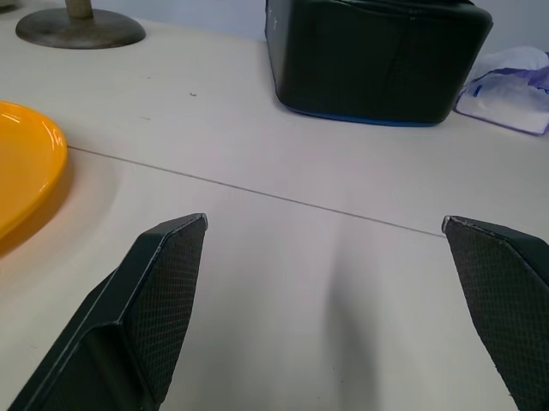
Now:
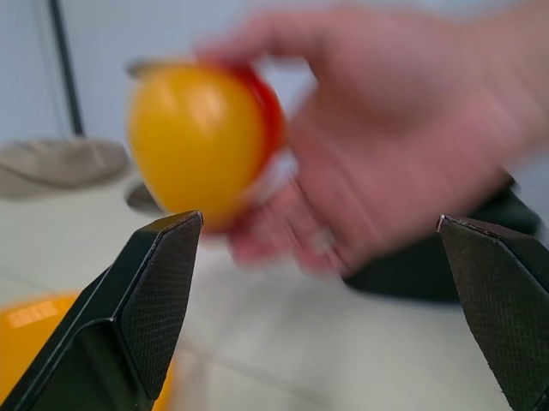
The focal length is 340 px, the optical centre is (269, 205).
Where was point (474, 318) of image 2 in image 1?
on the gripper
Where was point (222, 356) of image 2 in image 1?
[130, 171]
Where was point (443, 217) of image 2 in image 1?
on the gripper
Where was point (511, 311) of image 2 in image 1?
on the gripper
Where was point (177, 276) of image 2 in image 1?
on the gripper
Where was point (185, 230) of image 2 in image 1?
on the gripper
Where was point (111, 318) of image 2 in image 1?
on the gripper
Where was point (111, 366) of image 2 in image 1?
on the gripper
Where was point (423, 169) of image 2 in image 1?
out of view
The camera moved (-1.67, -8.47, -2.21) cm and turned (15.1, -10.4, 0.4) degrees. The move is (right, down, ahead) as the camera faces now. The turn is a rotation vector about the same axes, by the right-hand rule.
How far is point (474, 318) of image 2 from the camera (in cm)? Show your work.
Same point in image 1: it moves with the camera, so can't triangulate
Estimated depth ≈ 8.4 cm
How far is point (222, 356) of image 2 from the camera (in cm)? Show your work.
Same point in image 1: (130, 171)
Lens distortion: small
With the camera's turn undone = (130, 171) rotated by (-15.1, 10.4, -0.4) degrees = (197, 262)
Disparity in y = 262 − 356 = -94 px
Pixels from centre = 262 − 205 = 57 px
Depth = (focal length × move down − pixels from centre × move ahead) / disparity = (340 × (-8.47) − 57 × (-2.21)) / (-94) = (-2879.8 − (-125.97)) / (-94) = -2753.83 / (-94) = 29.3 cm
